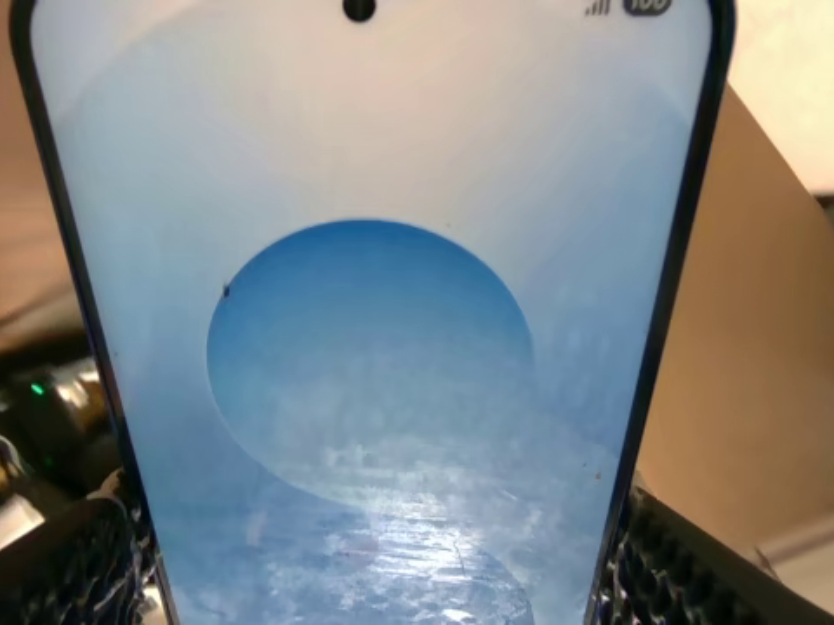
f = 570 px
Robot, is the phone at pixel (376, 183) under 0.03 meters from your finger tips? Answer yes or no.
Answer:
No.
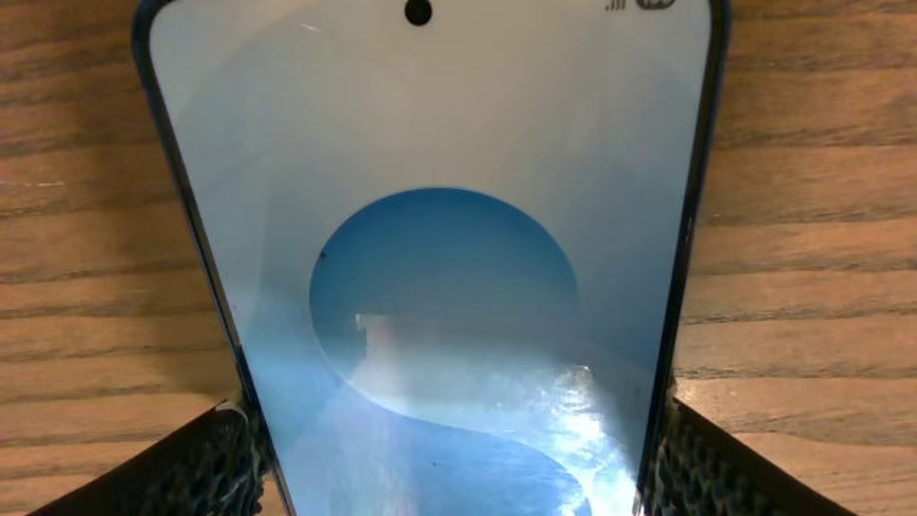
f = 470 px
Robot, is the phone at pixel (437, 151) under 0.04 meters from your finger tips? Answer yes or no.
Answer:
No.
